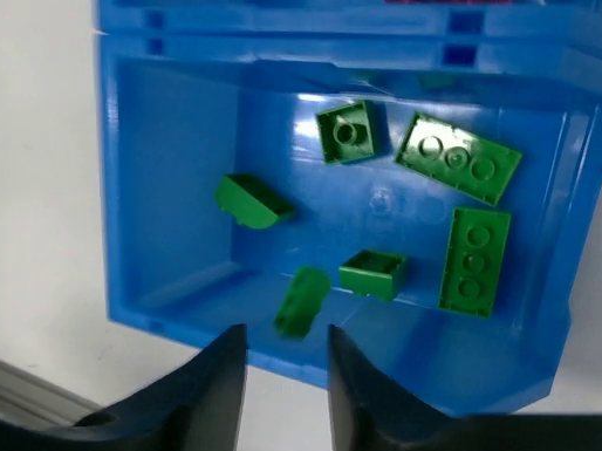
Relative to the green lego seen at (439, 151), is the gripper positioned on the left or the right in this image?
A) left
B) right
A) left
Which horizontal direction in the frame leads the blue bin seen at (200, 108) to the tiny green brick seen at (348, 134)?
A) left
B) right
B) right
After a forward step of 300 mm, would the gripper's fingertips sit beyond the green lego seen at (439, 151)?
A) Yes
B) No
A) Yes
